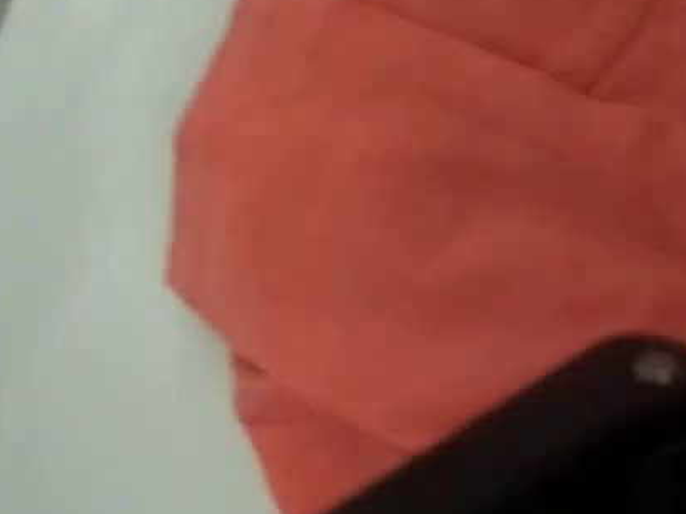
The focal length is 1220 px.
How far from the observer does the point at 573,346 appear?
1.009ft

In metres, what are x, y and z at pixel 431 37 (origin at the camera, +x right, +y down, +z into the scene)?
(0.024, -0.060, 0.337)

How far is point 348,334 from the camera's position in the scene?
0.349 meters

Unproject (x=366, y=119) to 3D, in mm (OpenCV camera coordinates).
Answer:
(7, -39, 348)

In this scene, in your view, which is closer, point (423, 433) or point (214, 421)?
point (423, 433)

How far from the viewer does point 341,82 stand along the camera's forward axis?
0.355m

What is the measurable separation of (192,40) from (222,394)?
0.369ft

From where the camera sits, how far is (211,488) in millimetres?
411

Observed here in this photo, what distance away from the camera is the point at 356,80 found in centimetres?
35.2

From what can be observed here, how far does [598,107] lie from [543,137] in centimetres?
1.7

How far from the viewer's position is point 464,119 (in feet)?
1.078

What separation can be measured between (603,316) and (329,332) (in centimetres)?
8.4

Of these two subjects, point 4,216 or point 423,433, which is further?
point 4,216

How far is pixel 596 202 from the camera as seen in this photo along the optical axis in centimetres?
30.6

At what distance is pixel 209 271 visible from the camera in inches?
15.06

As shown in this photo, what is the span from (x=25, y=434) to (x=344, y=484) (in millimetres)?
146

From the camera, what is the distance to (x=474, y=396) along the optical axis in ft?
1.061

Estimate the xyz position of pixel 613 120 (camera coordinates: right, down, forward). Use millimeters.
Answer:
(68, -34, 302)

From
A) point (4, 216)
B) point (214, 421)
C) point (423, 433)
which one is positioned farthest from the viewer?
point (4, 216)

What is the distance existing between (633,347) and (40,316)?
35.8 cm

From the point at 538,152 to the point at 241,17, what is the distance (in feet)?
0.377

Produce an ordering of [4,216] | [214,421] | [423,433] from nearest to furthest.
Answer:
[423,433] → [214,421] → [4,216]
